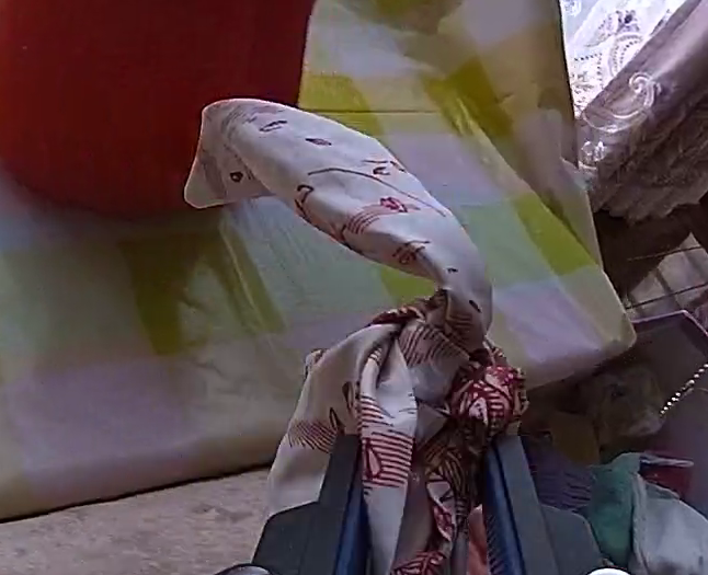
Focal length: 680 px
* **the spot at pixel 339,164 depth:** 13 cm
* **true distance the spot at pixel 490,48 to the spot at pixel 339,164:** 33 cm
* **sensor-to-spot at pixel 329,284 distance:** 29 cm
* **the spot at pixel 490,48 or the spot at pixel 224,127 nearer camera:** the spot at pixel 224,127
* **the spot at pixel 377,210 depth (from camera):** 12 cm
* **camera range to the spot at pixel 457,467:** 11 cm
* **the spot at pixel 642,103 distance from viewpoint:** 120 cm
